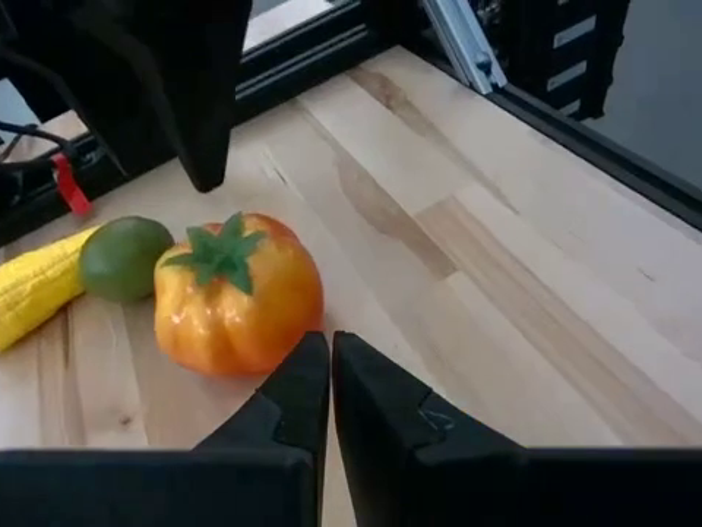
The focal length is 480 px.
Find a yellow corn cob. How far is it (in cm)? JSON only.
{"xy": [16, 294], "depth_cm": 28.2}
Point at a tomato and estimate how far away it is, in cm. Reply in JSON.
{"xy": [239, 278], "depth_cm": 19.6}
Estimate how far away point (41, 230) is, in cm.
37.4
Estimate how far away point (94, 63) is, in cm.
19.7
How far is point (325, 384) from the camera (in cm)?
7.8
